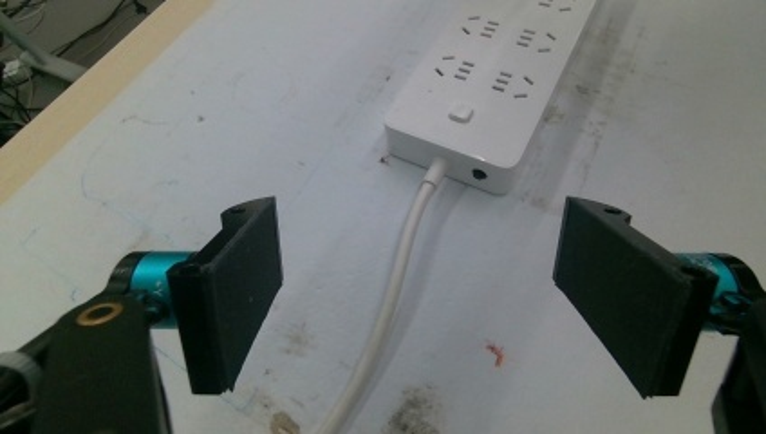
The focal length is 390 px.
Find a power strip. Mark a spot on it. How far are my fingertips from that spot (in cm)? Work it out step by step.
Where the fingertips would meet: pixel (416, 243), depth ≈ 11.4 cm
Power strip: pixel (463, 116), depth ≈ 23.1 cm
Ahead = object depth - fingertip depth = 23.1 - 11.4 = 11.7 cm
Right of the fingertips ≈ 3.8 cm
Down from the fingertips ≈ -6.7 cm
Total distance = √(ahead² + right² + down²) = √(11.7² + 3.8² + (-6.7)²) = 14.0 cm
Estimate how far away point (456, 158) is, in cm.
22.9
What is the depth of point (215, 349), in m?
0.074
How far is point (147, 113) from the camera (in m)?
0.318
